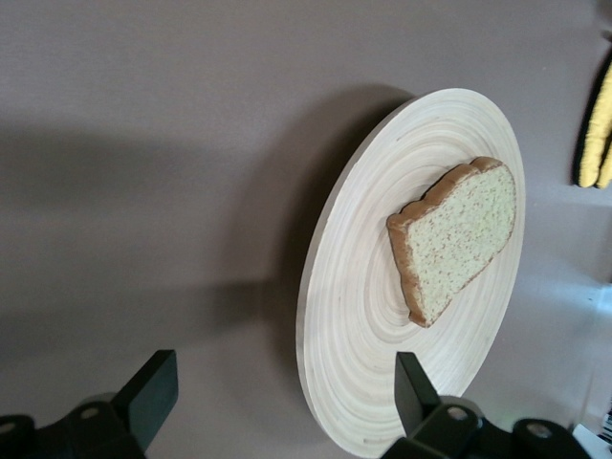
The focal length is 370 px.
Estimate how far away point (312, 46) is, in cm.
23.0
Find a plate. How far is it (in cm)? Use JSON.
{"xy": [354, 325], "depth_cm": 28.3}
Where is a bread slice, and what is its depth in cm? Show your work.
Pixel: (447, 234)
Edges: (400, 281), (506, 168)
Size in the image = sqrt((506 - 400)**2 + (281 - 168)**2) = 155 px
True size ~ 13.9 cm
Depth = focal length * true size / size in the image = 370 * 13.9 / 155 = 33.2 cm
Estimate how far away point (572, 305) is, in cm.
78.9
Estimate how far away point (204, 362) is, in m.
0.227
